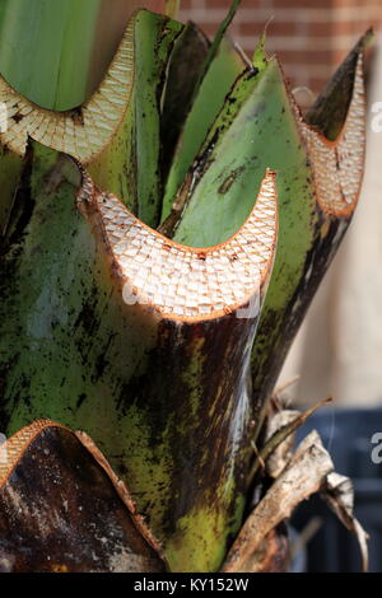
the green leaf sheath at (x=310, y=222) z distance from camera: 28 inches
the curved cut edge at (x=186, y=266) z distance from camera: 25 inches
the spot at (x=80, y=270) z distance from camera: 25 inches
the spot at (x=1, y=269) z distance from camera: 26 inches
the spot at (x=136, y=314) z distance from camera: 24 inches
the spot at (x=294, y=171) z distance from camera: 28 inches
